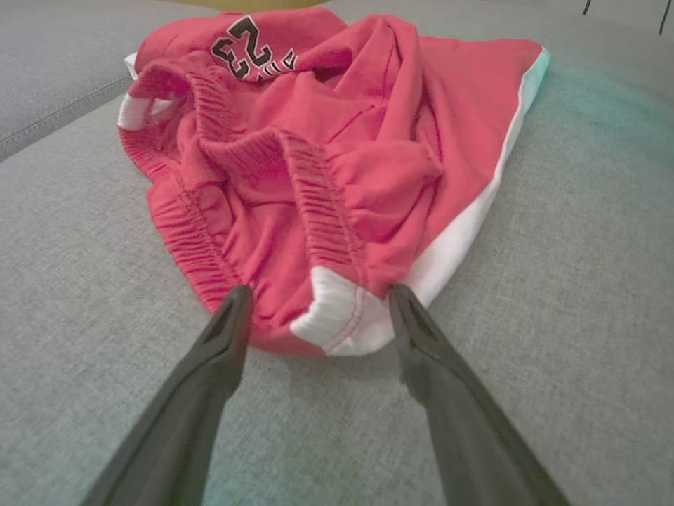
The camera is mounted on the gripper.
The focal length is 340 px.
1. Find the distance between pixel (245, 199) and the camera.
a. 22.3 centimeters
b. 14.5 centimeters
b
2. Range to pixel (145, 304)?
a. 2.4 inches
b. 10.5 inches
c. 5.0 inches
c
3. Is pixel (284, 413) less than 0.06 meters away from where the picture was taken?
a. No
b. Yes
a
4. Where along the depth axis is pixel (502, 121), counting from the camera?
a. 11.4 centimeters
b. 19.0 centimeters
b
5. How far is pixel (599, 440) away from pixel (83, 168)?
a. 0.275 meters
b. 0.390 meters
a
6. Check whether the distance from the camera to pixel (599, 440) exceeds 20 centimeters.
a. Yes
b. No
b
